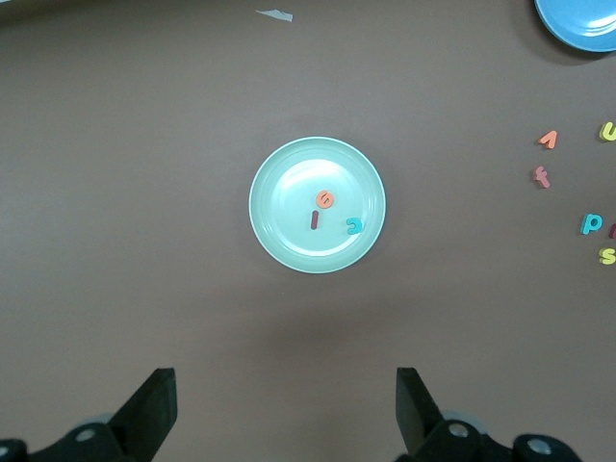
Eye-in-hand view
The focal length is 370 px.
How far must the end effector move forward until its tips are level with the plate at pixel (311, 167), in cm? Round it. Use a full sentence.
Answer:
Along the gripper's pointing direction, the plate at pixel (311, 167) lies ahead of the fingertips by 40 centimeters.
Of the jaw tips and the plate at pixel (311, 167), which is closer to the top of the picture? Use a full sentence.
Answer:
The plate at pixel (311, 167) is closer to the top edge than the jaw tips.
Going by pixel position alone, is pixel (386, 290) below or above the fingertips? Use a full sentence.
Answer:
In the image, pixel (386, 290) is above the fingertips.
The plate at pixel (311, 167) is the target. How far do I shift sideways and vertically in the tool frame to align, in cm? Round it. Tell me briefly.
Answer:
Go 1 centimeter right and 13 centimeters up.
